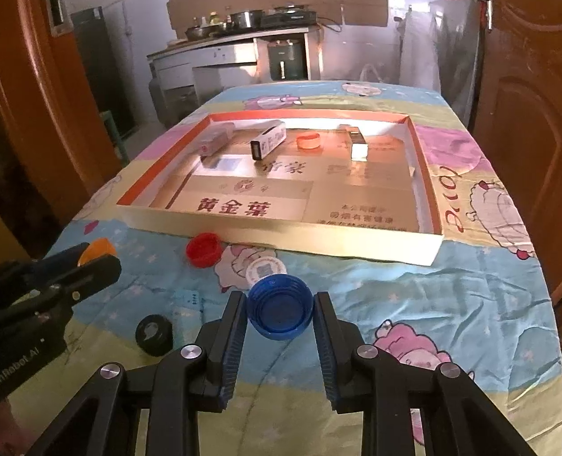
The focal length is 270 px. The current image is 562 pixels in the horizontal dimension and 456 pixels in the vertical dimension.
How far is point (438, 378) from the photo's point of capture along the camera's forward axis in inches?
2.41

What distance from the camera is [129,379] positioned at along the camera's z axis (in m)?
0.065

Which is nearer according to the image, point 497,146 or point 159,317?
point 159,317

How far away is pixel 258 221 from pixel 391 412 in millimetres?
164

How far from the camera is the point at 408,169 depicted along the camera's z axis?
0.902ft

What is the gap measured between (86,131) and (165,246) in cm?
24.2

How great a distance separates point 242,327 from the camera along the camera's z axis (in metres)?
0.102

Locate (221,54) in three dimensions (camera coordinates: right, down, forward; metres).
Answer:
(-0.387, -1.132, 1.500)

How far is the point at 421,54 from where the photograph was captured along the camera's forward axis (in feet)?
3.402

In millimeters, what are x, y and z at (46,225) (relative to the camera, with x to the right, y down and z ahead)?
(-316, -3, 269)

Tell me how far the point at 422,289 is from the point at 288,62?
5.847 ft

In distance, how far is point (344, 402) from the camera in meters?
0.065

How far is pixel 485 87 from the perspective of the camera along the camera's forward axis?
730mm

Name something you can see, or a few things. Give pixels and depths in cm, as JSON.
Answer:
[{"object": "black cap", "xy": [154, 334], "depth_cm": 16.4}, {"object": "round blue plastic cap", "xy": [280, 312], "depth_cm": 12.2}]

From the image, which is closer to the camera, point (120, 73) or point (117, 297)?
point (117, 297)

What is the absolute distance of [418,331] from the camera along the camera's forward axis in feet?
0.503

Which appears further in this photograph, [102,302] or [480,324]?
[102,302]

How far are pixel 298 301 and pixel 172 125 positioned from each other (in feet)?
7.663
